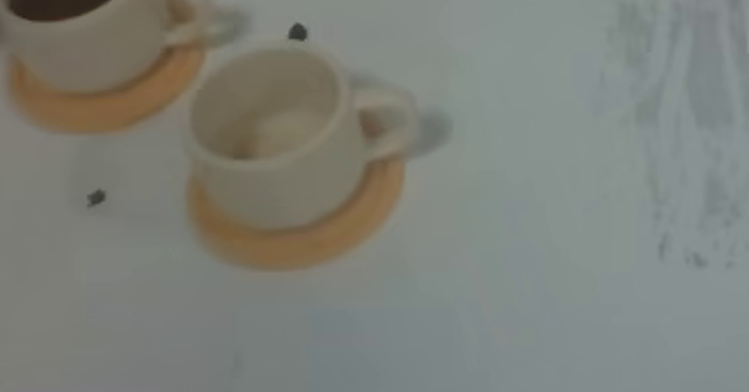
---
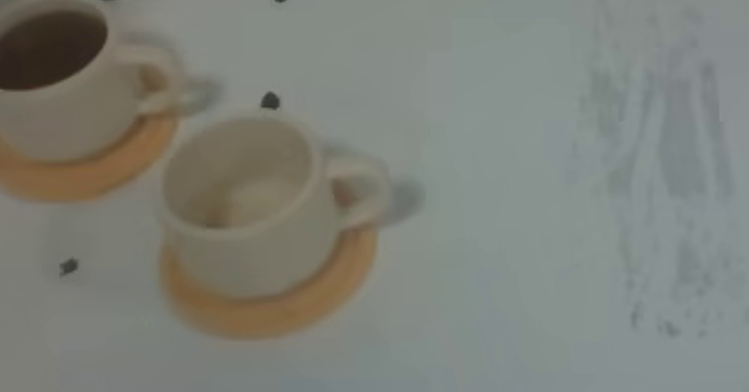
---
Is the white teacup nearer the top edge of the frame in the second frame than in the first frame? No
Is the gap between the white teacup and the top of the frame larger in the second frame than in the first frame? Yes
